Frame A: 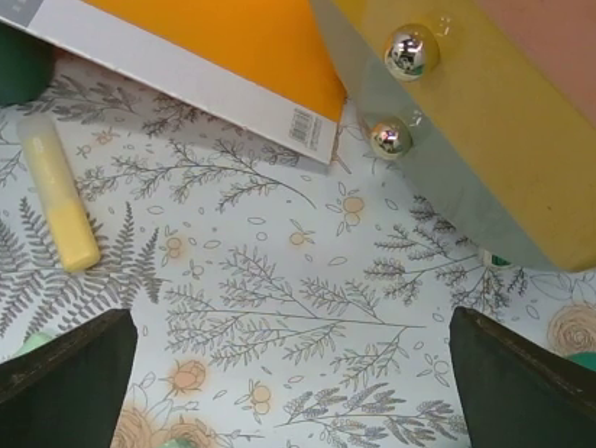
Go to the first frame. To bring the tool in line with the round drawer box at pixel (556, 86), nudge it right.
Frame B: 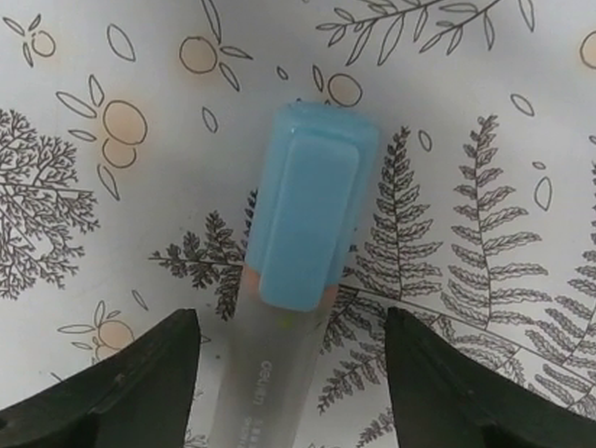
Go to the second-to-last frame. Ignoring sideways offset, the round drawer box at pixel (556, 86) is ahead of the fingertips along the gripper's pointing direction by 8.0cm.
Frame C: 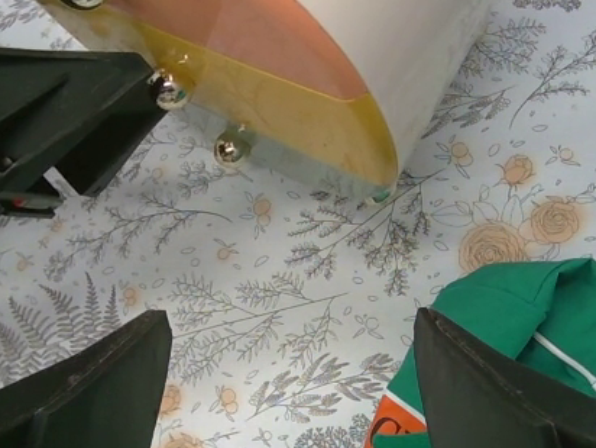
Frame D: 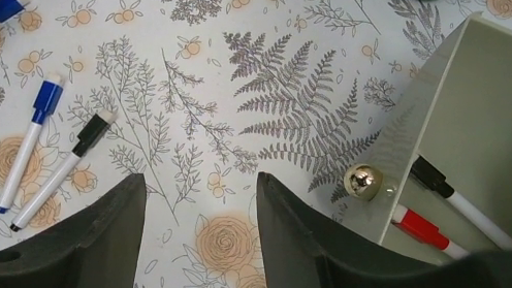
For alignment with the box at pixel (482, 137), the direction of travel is right.
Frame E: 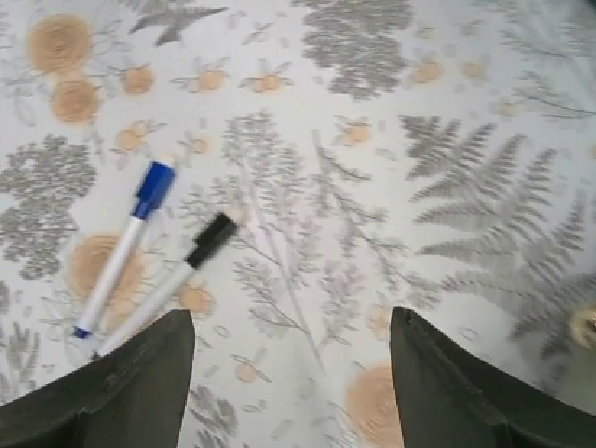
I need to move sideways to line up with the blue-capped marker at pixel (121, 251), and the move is 9.4cm to the left.
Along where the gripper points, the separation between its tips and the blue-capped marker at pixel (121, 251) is 11.7cm.
